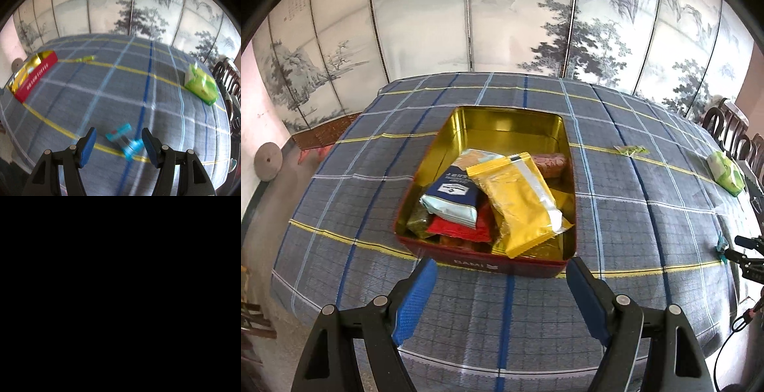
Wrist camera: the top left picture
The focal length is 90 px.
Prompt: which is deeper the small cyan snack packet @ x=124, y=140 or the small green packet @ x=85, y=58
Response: the small green packet

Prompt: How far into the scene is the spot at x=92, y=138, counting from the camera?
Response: approximately 9.8 centimeters

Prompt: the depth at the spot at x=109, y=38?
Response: approximately 40.0 centimeters

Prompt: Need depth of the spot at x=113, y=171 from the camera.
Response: approximately 12.8 centimeters

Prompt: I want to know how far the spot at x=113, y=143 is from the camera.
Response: approximately 15.6 centimeters

